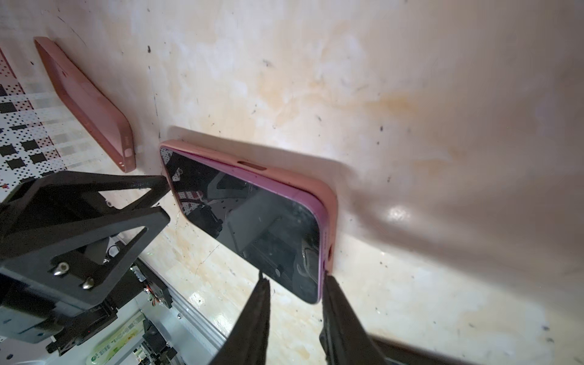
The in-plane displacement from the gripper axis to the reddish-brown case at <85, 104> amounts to 9.9 inches to the left and 2.0 inches up.
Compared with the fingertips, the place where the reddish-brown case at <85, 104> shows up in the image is higher.
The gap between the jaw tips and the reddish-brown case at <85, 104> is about 12.8 inches.
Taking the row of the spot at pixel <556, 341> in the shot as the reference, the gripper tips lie above it.
